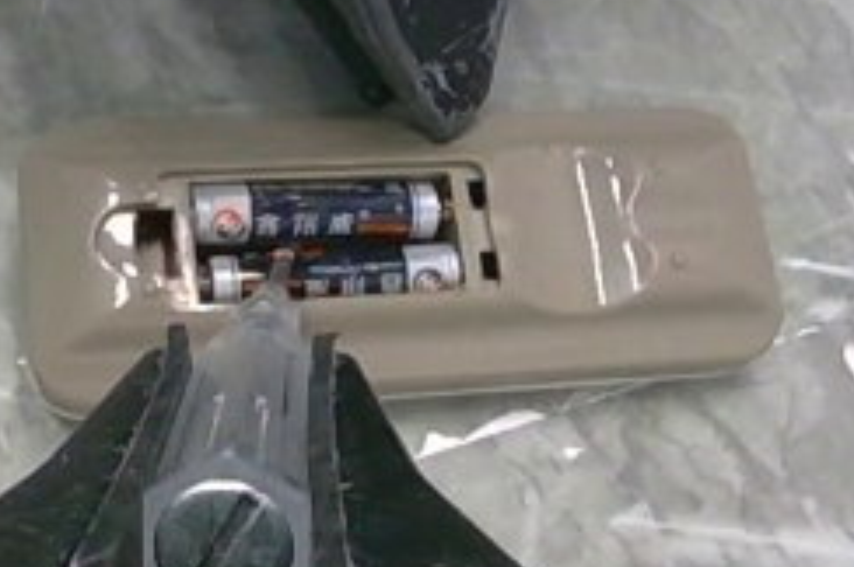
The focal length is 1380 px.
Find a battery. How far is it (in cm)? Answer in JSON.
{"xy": [376, 208], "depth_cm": 23.4}
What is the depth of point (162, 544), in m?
0.11
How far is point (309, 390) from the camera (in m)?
0.13
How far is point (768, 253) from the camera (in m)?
0.25
